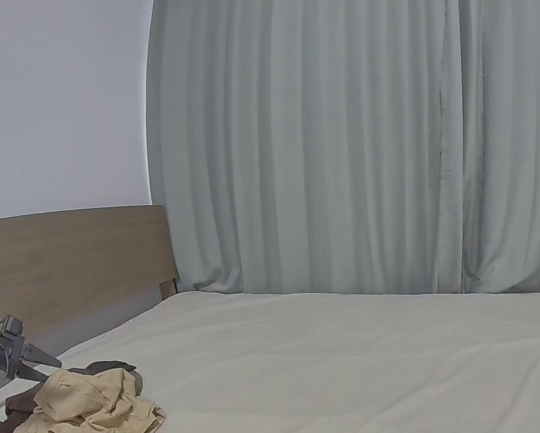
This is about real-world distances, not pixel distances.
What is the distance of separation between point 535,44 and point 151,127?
1.891m

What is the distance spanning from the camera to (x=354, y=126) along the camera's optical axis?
1.407m

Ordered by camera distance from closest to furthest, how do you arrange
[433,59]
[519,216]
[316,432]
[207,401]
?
[316,432], [207,401], [519,216], [433,59]

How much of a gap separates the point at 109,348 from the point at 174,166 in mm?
953

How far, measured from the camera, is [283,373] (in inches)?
27.94

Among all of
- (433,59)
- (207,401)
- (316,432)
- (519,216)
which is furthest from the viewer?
(433,59)

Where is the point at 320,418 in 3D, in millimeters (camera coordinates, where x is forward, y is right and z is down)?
(495, 71, 362)

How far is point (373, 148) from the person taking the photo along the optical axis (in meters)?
1.368

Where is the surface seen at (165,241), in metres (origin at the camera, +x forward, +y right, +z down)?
(1.743, -0.554, 0.111)

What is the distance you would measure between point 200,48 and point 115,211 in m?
0.877

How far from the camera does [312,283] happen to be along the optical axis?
1.530 m

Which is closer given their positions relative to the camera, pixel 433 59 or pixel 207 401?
pixel 207 401

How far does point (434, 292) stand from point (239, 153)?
3.738ft

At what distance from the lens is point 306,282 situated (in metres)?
1.533

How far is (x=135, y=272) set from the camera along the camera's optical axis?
153.7 centimetres

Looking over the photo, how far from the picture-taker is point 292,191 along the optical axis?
1.522 m

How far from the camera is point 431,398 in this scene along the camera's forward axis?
48.1 cm

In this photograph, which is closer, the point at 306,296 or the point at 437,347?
the point at 437,347

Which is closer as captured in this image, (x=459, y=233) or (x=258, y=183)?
(x=459, y=233)

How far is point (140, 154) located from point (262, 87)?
0.722 metres

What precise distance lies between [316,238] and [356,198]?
265 mm

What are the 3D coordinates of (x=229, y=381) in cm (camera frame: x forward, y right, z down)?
(71.5, -11.8, 38.1)

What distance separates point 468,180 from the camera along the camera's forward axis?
1.173m
